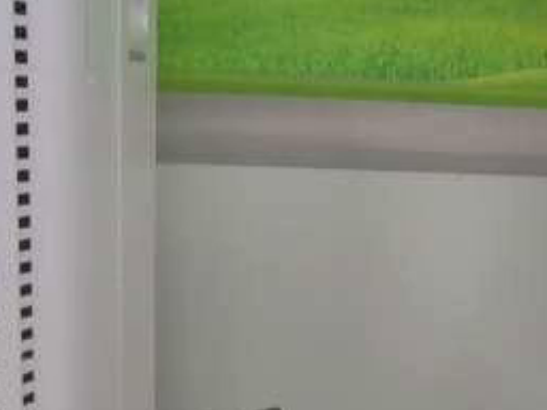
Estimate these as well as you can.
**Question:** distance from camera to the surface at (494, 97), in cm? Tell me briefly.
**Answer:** From where the picture was taken, the surface at (494, 97) is about 101.5 centimeters away.

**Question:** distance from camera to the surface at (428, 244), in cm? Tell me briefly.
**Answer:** From where the picture was taken, the surface at (428, 244) is about 104.7 centimeters away.

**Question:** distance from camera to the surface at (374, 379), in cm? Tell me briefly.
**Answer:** From where the picture was taken, the surface at (374, 379) is about 107.7 centimeters away.

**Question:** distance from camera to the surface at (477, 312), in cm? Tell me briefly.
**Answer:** From where the picture was taken, the surface at (477, 312) is about 105.4 centimeters away.

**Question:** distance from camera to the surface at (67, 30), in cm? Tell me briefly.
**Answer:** From where the picture was taken, the surface at (67, 30) is about 53.9 centimeters away.

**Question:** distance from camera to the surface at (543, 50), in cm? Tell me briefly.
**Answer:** From where the picture was taken, the surface at (543, 50) is about 100.2 centimeters away.

